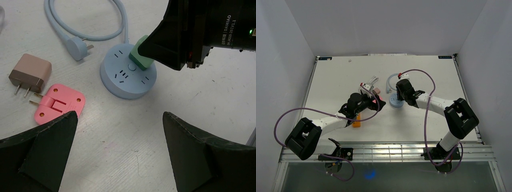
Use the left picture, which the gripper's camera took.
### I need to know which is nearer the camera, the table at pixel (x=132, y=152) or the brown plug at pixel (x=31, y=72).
The brown plug.

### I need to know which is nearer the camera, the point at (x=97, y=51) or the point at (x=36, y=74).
The point at (x=36, y=74).

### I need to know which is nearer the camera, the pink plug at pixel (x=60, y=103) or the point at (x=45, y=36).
The pink plug at pixel (x=60, y=103).

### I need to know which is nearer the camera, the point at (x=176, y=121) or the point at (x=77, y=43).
The point at (x=176, y=121).

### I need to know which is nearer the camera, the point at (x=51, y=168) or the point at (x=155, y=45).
The point at (x=51, y=168).

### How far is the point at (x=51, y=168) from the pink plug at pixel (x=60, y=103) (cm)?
13.7 centimetres.

